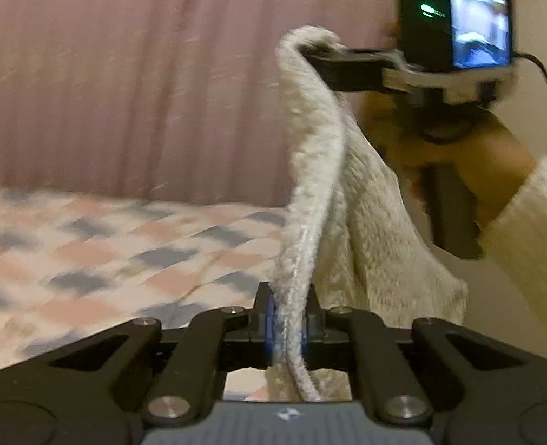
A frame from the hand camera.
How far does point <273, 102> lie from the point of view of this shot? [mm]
Roughly 2012 mm.

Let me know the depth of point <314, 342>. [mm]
Roughly 104 mm.

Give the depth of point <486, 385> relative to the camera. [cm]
Roughly 6.4 cm.

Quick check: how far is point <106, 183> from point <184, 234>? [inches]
Roughly 33.7 in.

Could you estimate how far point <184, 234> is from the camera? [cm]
Roughly 125.2 cm.

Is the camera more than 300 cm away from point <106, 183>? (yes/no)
No.

